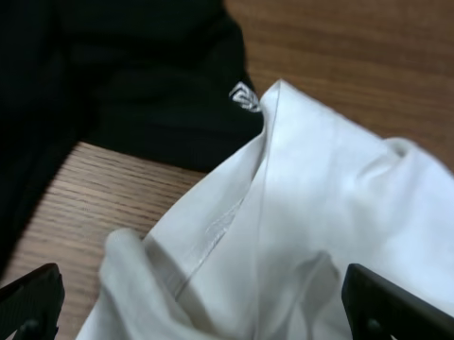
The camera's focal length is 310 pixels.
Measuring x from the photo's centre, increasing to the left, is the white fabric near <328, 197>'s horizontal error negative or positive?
Negative

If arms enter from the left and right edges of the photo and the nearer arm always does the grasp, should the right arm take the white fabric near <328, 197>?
Yes

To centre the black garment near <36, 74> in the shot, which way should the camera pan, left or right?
Left

